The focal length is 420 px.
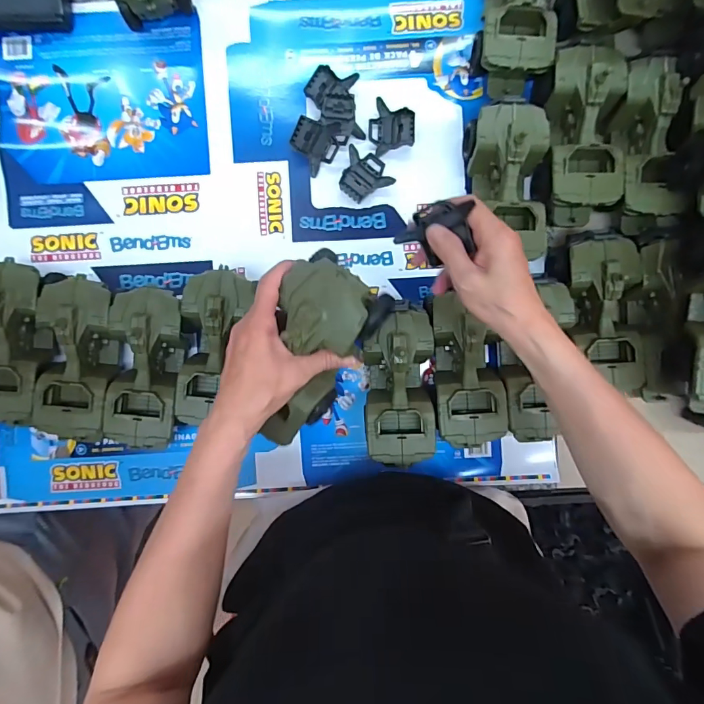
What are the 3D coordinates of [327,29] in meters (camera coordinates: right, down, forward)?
(-0.030, -0.397, 0.514)

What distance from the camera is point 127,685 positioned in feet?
0.930

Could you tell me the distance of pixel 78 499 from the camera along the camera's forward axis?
0.540m

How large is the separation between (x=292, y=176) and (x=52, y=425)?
40.1 cm

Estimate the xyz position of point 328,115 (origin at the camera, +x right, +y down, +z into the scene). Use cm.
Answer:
(-2.8, -28.1, 49.7)

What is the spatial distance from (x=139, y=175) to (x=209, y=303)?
8.58 inches

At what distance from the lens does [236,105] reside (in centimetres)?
52.0

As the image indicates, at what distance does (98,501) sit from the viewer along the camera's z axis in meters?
0.538

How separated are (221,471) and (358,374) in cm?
24.8

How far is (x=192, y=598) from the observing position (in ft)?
1.011

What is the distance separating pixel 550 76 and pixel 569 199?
5.61 inches

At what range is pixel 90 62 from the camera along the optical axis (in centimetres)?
51.5

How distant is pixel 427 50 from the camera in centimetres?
51.3

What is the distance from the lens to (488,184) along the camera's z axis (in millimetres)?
498

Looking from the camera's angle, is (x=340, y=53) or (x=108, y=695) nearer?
(x=108, y=695)

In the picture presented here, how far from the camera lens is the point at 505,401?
1.541 ft

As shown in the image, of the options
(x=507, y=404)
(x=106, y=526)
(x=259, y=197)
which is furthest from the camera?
(x=106, y=526)

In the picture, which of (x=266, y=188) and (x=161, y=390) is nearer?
(x=161, y=390)

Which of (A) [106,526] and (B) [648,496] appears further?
(A) [106,526]

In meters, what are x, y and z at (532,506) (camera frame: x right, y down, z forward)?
(0.455, 0.389, 1.050)

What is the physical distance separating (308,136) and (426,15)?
0.209m

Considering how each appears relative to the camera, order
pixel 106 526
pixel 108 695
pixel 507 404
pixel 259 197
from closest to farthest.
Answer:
pixel 108 695
pixel 507 404
pixel 259 197
pixel 106 526

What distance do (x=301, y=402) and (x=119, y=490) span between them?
0.330 metres
